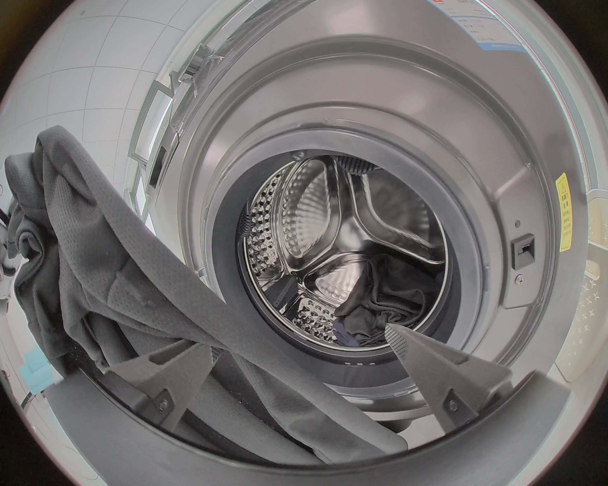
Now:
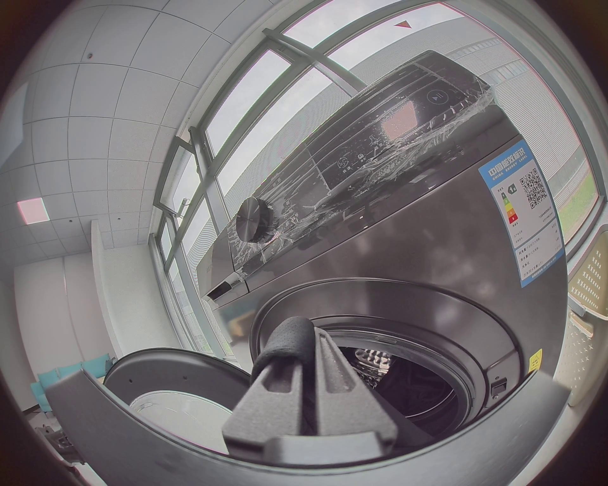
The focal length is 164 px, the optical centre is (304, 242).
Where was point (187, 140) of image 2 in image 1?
[167, 84]
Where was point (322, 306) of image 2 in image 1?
[241, 116]
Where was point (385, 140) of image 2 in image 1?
out of view
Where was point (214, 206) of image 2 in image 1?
hidden
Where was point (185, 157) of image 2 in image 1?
[163, 102]
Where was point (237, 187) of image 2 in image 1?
hidden
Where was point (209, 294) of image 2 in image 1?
[151, 182]
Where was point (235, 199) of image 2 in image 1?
hidden
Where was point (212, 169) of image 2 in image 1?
hidden
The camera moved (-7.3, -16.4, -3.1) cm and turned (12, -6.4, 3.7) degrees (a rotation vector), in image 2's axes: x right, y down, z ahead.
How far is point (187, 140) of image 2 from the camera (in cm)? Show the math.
In image 1: (167, 84)
Lens distortion: too large to triangulate
Estimated depth ≈ 173.5 cm
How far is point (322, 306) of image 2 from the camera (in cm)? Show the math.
In image 1: (241, 116)
Lens distortion: too large to triangulate
Estimated depth ≈ 18.7 cm
